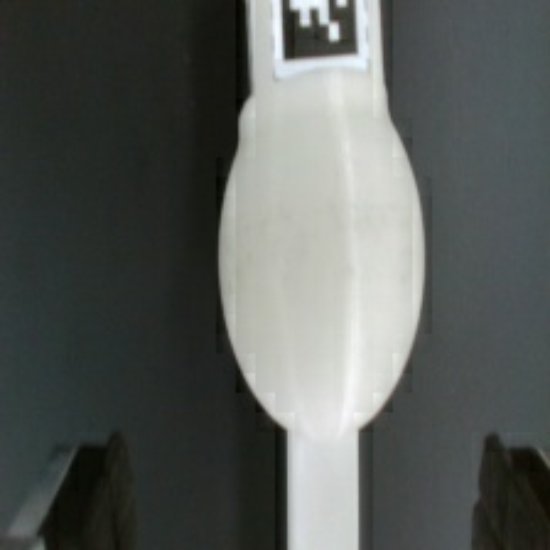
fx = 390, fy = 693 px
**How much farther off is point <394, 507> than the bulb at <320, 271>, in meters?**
0.065

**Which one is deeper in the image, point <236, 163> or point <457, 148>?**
point <457, 148>

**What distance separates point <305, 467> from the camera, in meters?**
0.122

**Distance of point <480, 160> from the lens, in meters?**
0.151

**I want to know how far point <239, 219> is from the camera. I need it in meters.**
0.100

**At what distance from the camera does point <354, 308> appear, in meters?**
0.092

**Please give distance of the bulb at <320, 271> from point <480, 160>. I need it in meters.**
0.094

